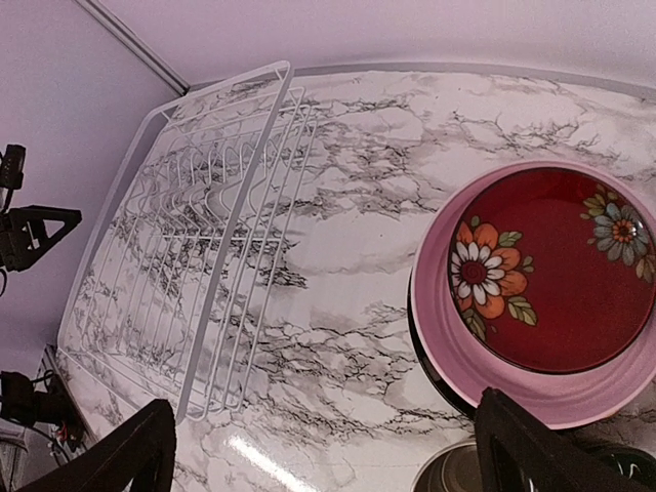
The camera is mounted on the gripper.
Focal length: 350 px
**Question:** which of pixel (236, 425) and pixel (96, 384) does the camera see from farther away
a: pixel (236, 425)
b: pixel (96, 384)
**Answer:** b: pixel (96, 384)

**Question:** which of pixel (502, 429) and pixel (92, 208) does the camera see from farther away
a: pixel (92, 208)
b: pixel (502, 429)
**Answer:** a: pixel (92, 208)

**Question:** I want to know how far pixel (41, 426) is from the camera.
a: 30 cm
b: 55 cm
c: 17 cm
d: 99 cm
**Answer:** b: 55 cm

